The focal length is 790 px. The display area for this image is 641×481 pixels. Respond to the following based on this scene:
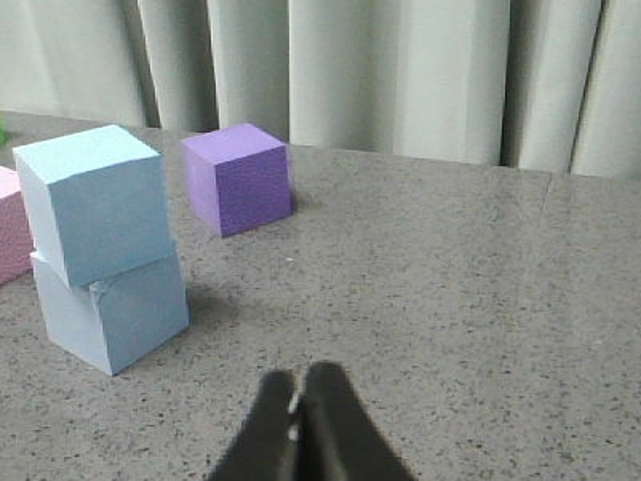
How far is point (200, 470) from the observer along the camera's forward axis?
0.380m

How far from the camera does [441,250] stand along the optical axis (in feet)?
1.808

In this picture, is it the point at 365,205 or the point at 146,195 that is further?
the point at 365,205

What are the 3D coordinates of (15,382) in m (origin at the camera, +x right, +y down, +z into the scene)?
(-0.170, 0.079, 0.441)

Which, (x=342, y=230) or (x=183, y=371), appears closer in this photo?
(x=183, y=371)

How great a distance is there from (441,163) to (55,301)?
36.0 centimetres

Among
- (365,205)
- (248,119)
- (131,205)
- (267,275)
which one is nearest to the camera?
(131,205)

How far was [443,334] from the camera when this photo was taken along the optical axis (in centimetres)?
46.7

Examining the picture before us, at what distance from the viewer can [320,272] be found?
1.744ft

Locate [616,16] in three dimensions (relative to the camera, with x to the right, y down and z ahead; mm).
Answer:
(220, -167, 589)

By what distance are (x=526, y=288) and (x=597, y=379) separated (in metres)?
0.092

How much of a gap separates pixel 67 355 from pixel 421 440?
211mm

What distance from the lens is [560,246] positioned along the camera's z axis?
55.0 centimetres

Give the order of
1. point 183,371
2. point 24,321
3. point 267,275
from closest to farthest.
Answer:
point 183,371 → point 24,321 → point 267,275

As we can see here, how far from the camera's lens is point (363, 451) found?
0.091 meters

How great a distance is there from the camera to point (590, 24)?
59.9cm

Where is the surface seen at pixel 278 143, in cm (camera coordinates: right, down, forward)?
(-3.1, -7.2, 57.8)

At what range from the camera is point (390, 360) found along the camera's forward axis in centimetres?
44.7

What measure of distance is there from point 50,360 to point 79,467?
0.093 meters

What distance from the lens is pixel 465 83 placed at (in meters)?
0.653

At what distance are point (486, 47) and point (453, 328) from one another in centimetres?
26.8

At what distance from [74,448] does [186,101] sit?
0.455 m

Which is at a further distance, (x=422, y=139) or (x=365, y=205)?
(x=422, y=139)
